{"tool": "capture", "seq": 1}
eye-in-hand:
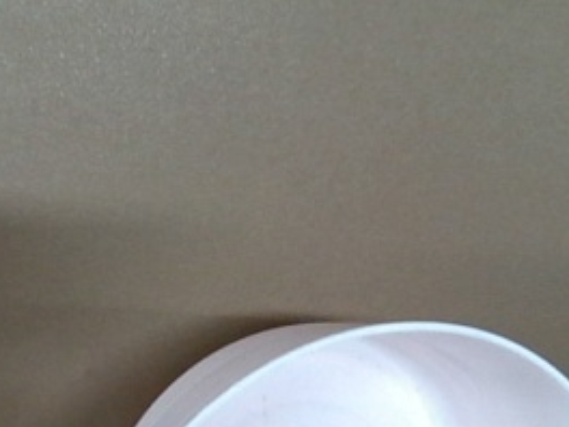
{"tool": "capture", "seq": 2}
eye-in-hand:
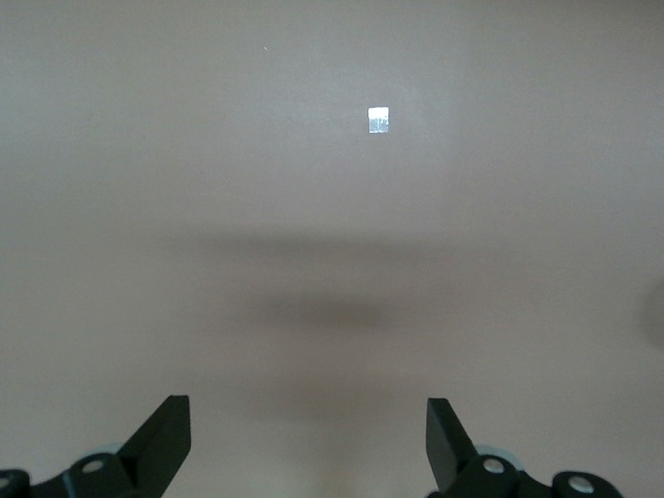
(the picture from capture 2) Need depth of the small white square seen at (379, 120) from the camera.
50.6 cm

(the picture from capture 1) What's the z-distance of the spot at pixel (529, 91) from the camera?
21.8 cm

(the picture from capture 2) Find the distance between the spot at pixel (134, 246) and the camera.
55.0 cm

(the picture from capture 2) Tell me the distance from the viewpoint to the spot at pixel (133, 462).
11.3 cm

